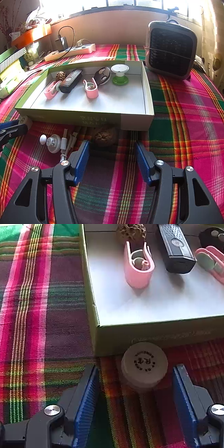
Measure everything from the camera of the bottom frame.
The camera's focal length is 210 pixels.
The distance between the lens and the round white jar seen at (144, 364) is 12 cm.
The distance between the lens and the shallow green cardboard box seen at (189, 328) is 13 cm.
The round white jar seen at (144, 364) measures 3 cm across.
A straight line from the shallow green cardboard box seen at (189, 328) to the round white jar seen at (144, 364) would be 4 cm long.
